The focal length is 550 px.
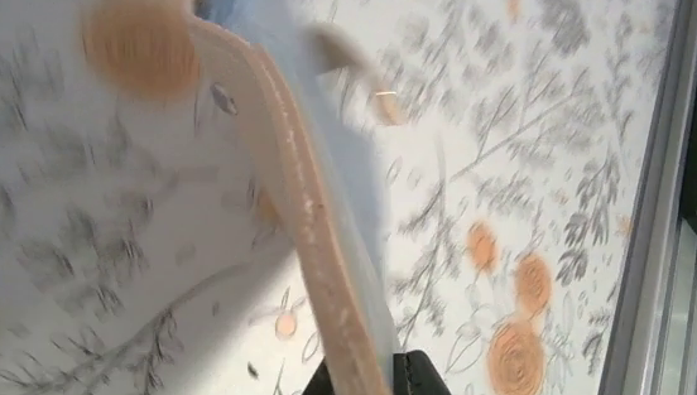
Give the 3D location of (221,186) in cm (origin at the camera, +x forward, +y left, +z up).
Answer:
(18.4, 4.2, 0.4)

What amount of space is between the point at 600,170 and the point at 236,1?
24.0cm

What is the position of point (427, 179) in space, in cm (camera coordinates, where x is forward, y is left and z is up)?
(23.9, -3.5, 0.8)

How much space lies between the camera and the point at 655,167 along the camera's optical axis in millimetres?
366

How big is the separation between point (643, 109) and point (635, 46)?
49 mm

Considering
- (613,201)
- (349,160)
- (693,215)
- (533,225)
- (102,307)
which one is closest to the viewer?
(102,307)

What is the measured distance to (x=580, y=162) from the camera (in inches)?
12.29

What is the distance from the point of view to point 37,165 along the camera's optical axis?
153 mm

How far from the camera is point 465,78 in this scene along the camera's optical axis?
0.872 ft

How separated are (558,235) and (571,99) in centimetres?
8.8

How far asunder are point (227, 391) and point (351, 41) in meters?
0.14

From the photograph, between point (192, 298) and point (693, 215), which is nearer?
point (192, 298)

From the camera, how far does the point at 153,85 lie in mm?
176

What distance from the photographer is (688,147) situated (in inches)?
15.25

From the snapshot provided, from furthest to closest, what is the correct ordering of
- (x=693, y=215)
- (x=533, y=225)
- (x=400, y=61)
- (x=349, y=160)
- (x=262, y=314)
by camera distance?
(x=693, y=215) > (x=533, y=225) > (x=400, y=61) > (x=349, y=160) > (x=262, y=314)

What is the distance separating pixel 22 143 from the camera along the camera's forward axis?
0.15 m

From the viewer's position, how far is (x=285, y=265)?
0.19m

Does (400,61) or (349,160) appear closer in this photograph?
(349,160)

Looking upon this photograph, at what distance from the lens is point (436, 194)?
24.0 cm

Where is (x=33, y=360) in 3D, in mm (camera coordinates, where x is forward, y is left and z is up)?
(145, 82, -42)

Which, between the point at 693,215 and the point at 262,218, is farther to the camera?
the point at 693,215

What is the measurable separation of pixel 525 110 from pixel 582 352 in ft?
0.43
